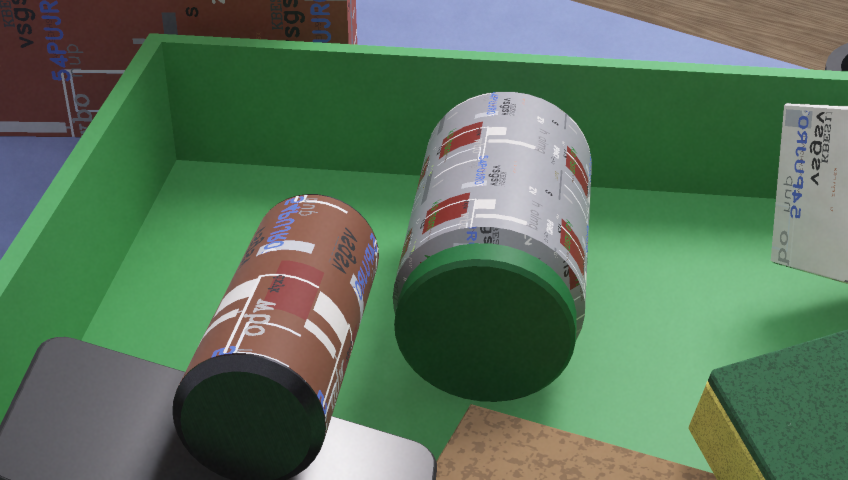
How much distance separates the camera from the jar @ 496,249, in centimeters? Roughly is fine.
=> about 53 cm
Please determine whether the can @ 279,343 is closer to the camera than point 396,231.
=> yep
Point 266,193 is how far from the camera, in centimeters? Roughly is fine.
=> about 71 cm
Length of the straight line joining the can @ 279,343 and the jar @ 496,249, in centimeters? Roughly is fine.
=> about 12 cm
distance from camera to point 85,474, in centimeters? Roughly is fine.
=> about 45 cm
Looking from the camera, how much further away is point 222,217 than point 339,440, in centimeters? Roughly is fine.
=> about 19 cm
